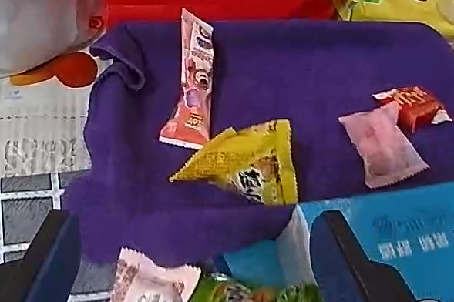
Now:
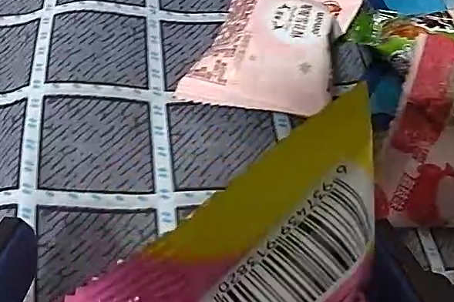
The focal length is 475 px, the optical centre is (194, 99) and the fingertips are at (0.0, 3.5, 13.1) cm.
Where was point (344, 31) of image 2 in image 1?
out of view
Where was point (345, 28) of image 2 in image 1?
[186, 301]
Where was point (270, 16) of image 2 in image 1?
out of view
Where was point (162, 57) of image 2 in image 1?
out of view
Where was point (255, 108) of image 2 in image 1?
out of view
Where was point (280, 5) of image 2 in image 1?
[140, 295]
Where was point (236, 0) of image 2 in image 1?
[115, 286]
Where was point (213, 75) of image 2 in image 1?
out of view
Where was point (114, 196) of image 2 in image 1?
out of view
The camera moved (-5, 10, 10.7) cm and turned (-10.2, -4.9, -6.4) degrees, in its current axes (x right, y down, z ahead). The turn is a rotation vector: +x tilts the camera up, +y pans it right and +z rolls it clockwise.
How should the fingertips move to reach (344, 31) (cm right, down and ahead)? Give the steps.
Match in image 1: out of view, so can't triangulate
Depth ≈ 17.4 cm
Right of the camera ≈ 5.7 cm
Down from the camera ≈ -2.6 cm
Offset = (right, down, depth) - fingertips = (5.7, -2.6, 17.4) - (0.0, 3.5, 13.1) = (5.7, -6.1, 4.3) cm
Between the fingers? no
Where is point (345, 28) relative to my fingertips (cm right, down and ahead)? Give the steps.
Match in image 1: (186, 301)
Lens distortion: too large to triangulate
Depth ≈ 17.4 cm
Right of the camera ≈ 5.8 cm
Down from the camera ≈ -2.7 cm
Offset = (right, down, depth) - fingertips = (5.8, -2.7, 17.4) - (0.0, 3.5, 13.1) = (5.8, -6.2, 4.3) cm
Between the fingers? no
